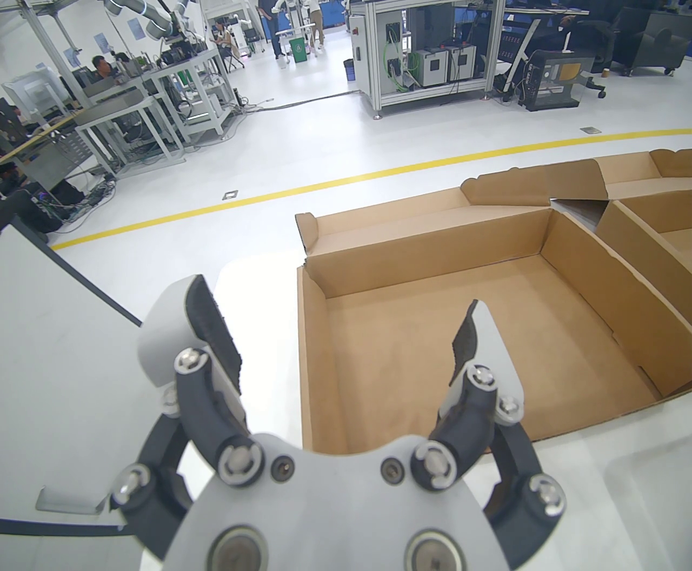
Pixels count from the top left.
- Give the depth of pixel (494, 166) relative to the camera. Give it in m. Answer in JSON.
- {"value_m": 1.80}
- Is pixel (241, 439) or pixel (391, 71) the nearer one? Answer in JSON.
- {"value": "pixel (241, 439)"}
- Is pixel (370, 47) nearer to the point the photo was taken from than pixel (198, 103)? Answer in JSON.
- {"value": true}
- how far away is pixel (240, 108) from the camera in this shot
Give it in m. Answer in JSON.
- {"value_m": 3.83}
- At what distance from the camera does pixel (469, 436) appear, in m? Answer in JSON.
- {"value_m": 0.06}
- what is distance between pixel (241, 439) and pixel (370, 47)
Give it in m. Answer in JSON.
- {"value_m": 3.17}
